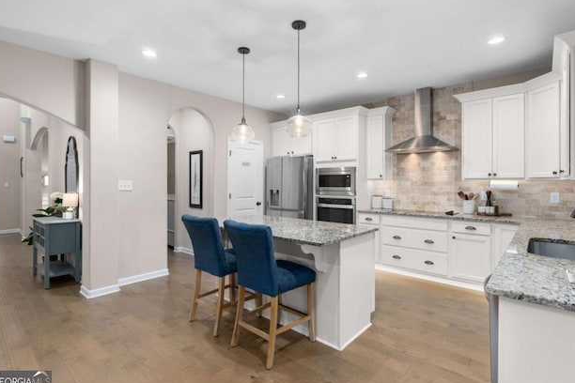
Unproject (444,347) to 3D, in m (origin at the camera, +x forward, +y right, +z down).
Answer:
(2.27, 1.21, 1.20)

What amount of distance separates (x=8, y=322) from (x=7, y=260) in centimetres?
307

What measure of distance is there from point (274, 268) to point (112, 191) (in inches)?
98.2

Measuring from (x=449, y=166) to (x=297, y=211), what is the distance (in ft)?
7.72

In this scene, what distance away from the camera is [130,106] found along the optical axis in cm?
377

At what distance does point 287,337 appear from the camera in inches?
95.8

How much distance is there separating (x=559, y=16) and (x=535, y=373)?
2908mm

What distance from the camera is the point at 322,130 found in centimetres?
487

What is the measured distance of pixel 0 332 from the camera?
2.49 meters

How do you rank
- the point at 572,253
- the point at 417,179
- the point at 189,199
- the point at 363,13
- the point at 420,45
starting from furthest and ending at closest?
the point at 189,199 > the point at 417,179 > the point at 420,45 > the point at 363,13 > the point at 572,253

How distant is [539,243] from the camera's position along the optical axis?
1978 mm

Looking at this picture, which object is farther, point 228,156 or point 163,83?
point 228,156

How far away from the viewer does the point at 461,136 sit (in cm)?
392

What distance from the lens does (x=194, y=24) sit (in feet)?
8.53

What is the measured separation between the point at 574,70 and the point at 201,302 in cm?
363

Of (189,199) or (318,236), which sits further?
(189,199)

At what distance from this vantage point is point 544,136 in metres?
3.16

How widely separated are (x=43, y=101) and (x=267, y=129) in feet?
10.6

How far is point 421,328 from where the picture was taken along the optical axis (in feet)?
8.50

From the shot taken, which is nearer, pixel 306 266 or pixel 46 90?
pixel 306 266

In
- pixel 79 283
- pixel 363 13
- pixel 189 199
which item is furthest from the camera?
pixel 189 199

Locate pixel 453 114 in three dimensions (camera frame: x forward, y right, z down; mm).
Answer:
(4114, 2324, -1073)

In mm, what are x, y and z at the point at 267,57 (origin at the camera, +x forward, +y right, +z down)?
(3268, -221, -1476)
